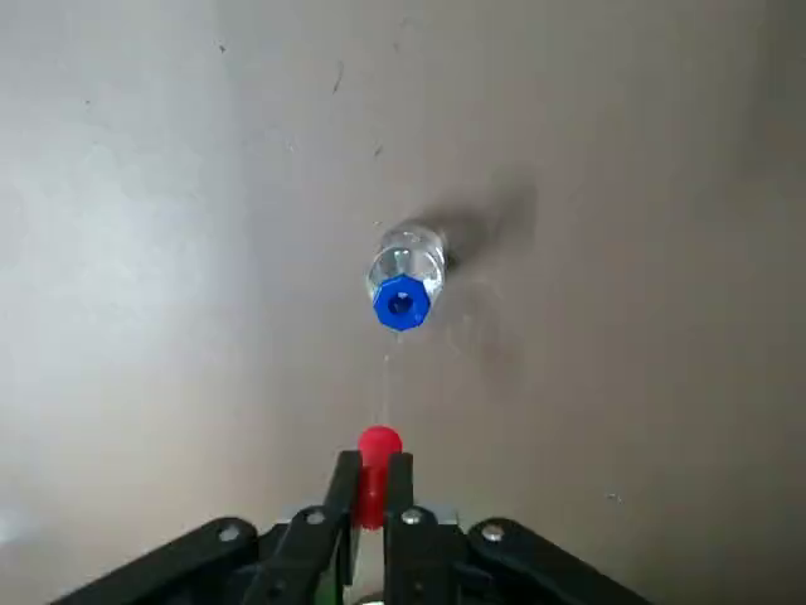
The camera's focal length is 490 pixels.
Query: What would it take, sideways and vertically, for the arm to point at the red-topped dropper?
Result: 0.000 meters right, 0.008 meters up
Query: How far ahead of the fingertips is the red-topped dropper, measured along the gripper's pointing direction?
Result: around 0.008 meters
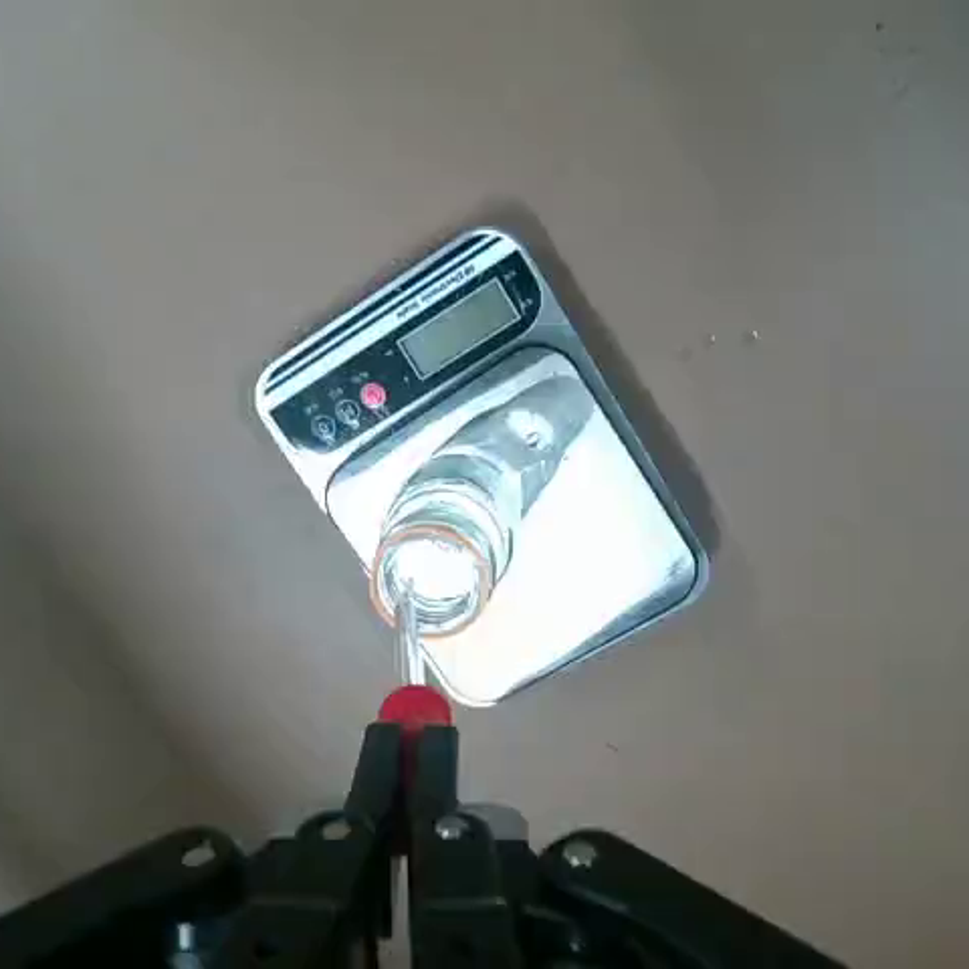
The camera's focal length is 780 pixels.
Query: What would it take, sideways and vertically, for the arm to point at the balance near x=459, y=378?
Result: 0.008 meters right, 0.081 meters up
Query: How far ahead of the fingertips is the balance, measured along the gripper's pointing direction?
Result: around 0.219 meters
